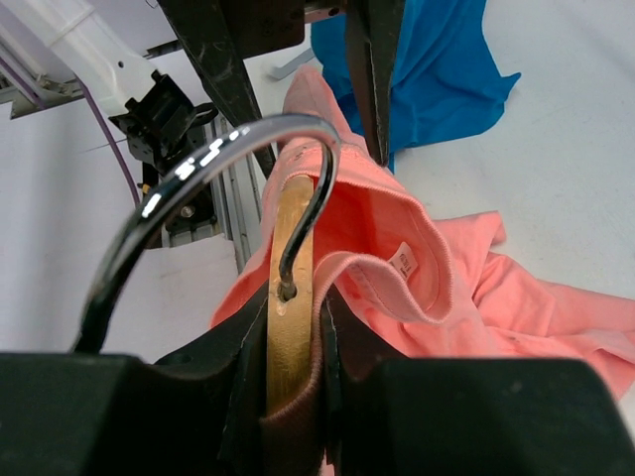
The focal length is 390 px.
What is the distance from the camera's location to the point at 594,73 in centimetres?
53.8

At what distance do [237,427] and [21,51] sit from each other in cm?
83.1

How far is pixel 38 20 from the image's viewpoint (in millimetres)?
358

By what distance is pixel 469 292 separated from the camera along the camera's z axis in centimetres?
38.7

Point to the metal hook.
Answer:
(218, 159)

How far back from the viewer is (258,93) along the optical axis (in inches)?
24.74

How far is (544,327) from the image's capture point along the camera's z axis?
0.366 metres

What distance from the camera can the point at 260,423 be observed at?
8.5cm

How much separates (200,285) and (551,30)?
0.642 meters

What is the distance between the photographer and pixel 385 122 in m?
0.187

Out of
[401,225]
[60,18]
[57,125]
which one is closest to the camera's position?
[401,225]

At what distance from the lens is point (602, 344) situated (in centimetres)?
34.3

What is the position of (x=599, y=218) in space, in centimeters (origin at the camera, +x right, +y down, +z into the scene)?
(32.1, -2.9, 43.8)

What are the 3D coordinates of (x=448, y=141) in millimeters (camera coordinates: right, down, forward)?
(177, -139, 523)

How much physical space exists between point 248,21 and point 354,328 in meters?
0.159

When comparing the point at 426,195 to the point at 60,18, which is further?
the point at 426,195

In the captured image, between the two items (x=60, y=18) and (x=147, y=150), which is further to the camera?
(x=147, y=150)

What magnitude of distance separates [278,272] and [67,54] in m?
0.406
